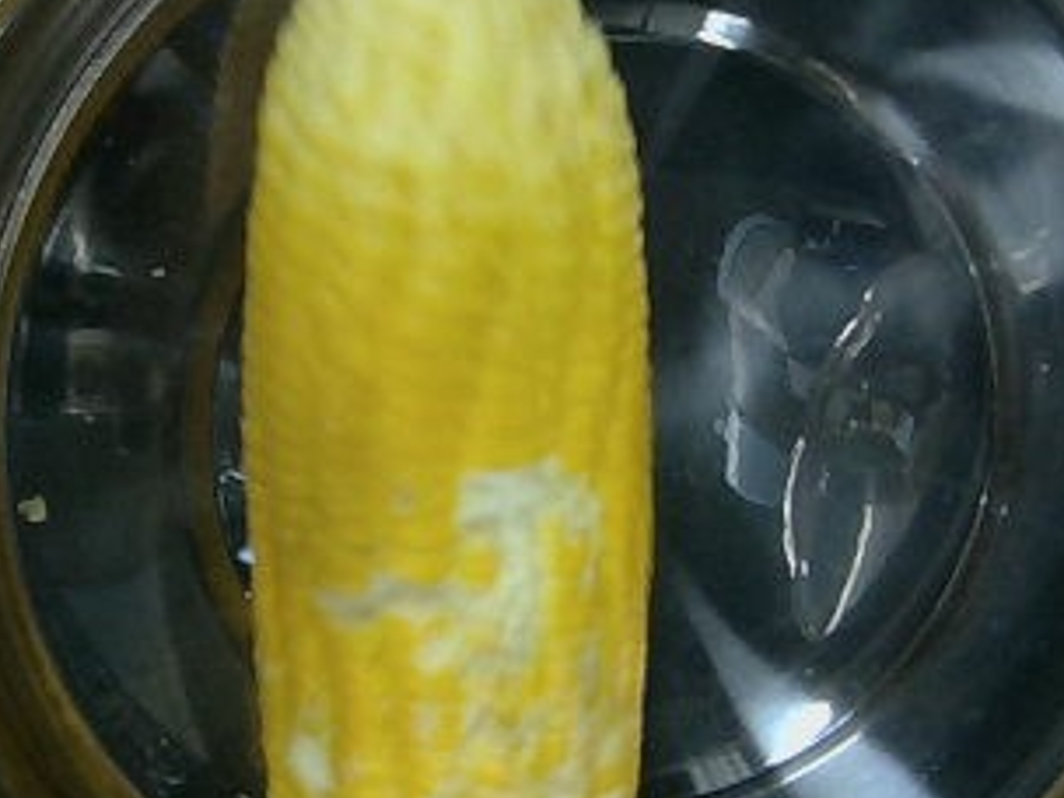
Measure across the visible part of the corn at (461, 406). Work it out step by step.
Physical size: about 4.7 cm
Edge pixels: (242, 412), (645, 402)
Size in the image = sqrt((645 - 242)^2 + (412 - 402)^2) = 403 px
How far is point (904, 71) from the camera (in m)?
0.251
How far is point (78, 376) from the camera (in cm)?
24.5
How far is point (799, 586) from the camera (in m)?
0.271
